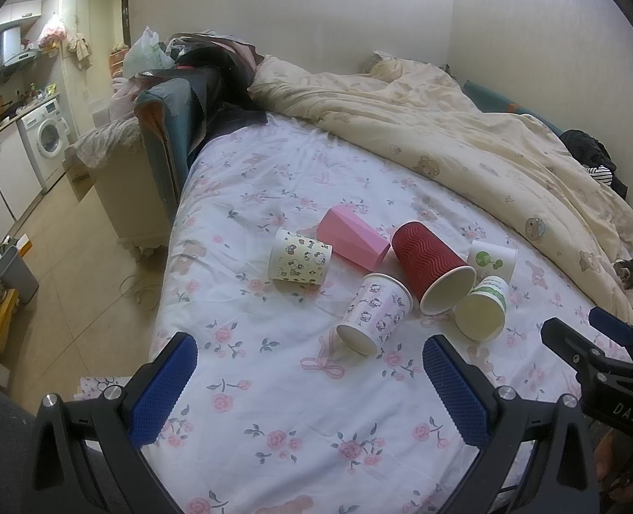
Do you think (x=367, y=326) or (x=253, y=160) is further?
(x=253, y=160)

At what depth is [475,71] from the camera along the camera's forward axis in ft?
3.691

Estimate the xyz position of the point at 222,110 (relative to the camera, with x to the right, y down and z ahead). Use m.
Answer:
(-0.364, -0.575, 0.877)

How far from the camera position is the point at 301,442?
204mm

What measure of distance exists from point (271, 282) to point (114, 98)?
2.726 feet

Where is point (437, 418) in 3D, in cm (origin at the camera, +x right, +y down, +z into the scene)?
(13.3, 17.4, 22.8)

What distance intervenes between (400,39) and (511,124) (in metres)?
1.008

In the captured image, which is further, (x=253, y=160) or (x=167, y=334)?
(x=253, y=160)

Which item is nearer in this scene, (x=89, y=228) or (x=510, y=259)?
(x=510, y=259)

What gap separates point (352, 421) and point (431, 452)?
9.4 cm

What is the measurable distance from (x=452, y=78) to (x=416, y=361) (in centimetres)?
182.8

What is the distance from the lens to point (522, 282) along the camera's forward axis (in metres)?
0.366

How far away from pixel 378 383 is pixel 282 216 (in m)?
0.301

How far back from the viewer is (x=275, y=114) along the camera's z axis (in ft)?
2.902

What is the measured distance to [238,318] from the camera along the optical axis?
0.300 m

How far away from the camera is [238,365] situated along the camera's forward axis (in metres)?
0.256

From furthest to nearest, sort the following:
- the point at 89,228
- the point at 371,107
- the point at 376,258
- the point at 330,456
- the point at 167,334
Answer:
the point at 89,228
the point at 371,107
the point at 376,258
the point at 167,334
the point at 330,456

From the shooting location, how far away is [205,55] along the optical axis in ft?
2.617

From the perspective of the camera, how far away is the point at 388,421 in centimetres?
22.8

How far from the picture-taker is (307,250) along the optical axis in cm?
31.9

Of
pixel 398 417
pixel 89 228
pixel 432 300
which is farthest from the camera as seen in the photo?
pixel 89 228

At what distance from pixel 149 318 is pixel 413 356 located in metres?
0.888

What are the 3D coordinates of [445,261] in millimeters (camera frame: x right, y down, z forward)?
(158, 5, 298)
